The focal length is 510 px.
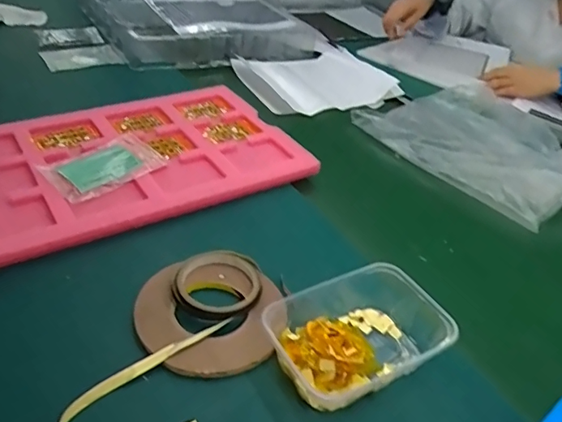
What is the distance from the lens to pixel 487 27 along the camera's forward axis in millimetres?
1354

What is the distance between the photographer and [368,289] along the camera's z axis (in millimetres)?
545

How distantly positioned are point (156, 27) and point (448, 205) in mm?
980

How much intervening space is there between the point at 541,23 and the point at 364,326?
0.997 meters

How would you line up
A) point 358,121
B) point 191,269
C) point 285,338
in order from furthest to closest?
1. point 358,121
2. point 191,269
3. point 285,338

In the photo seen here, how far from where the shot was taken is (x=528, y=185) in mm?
761

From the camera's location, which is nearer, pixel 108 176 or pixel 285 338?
pixel 285 338

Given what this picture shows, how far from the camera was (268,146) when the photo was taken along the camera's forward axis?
77.3 centimetres

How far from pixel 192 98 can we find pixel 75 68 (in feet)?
1.138

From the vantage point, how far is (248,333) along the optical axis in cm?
50.7

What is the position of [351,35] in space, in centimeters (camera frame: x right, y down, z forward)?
(17.7, -44.3, 131.0)

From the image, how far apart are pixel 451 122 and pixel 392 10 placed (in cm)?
38.5

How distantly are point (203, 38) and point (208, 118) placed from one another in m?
0.285

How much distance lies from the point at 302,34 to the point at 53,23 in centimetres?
60.8

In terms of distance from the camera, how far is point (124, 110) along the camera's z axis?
0.855 metres

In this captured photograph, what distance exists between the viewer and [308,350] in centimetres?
48.3

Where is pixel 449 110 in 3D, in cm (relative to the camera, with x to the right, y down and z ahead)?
(31.5, -18.8, 98.1)

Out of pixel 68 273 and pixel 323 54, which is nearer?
pixel 68 273

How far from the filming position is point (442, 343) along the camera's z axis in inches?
18.98

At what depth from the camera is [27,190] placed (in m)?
0.643

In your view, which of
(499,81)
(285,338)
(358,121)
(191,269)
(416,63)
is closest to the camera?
(285,338)

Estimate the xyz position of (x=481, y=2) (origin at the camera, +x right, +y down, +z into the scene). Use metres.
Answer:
(0.500, -0.522, 1.314)
